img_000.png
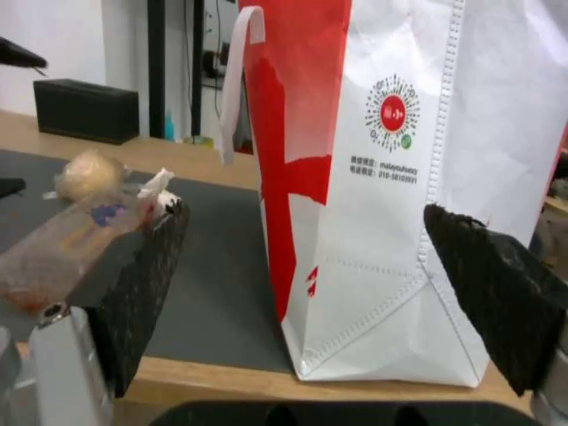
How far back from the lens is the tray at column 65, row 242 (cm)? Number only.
34.8

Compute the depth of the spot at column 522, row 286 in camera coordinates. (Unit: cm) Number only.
8.0

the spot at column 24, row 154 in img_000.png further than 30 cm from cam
Yes.

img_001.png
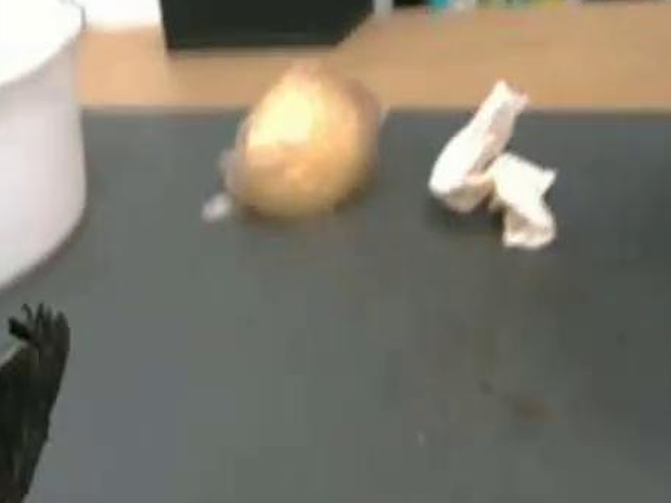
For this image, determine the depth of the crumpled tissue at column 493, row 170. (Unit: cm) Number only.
39.8

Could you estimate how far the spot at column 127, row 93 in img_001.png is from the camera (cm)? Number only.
73.0

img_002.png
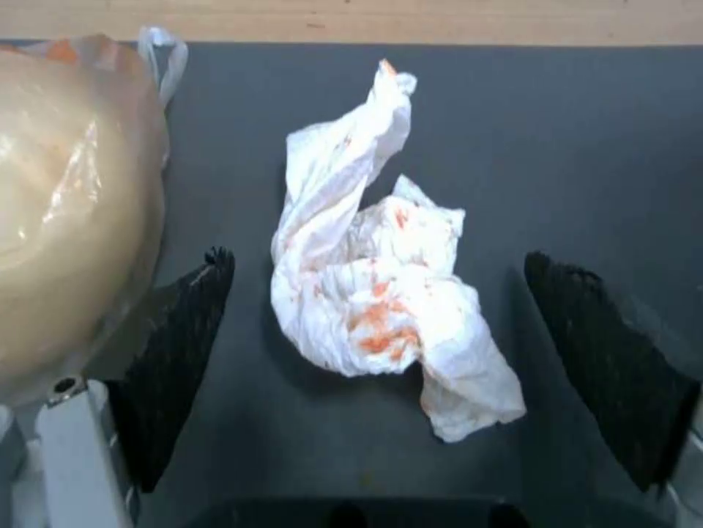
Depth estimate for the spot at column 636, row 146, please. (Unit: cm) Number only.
14.7

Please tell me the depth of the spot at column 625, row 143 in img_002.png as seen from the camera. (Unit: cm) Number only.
14.8

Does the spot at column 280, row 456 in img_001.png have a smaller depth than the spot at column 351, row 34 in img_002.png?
No.

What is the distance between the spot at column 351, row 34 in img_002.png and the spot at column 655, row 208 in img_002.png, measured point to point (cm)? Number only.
15.2

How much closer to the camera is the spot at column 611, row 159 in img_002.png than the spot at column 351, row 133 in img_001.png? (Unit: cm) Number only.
28.3

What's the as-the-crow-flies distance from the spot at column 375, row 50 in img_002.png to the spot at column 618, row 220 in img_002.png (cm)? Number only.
12.4

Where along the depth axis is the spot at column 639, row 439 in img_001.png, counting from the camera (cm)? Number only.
26.3

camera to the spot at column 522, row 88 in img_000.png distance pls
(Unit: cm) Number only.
23.1

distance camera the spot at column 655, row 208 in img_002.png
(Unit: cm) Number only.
13.2

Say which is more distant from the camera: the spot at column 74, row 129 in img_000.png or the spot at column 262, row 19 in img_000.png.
spot at column 74, row 129 in img_000.png

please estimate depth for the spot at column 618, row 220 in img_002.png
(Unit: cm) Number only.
13.1

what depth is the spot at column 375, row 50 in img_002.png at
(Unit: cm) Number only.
18.4

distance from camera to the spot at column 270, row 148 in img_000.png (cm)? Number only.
28.2

